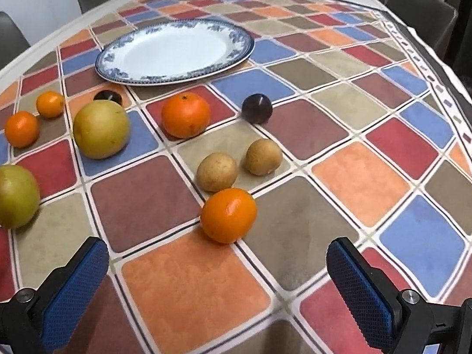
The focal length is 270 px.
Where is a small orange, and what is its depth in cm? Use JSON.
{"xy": [229, 214], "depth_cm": 14.8}
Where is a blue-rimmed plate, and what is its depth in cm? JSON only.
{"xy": [188, 49], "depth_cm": 34.9}
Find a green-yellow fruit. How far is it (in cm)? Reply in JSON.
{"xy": [101, 124], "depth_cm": 18.7}
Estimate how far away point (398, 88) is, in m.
0.288
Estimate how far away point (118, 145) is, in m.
0.202
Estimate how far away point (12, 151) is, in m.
0.229
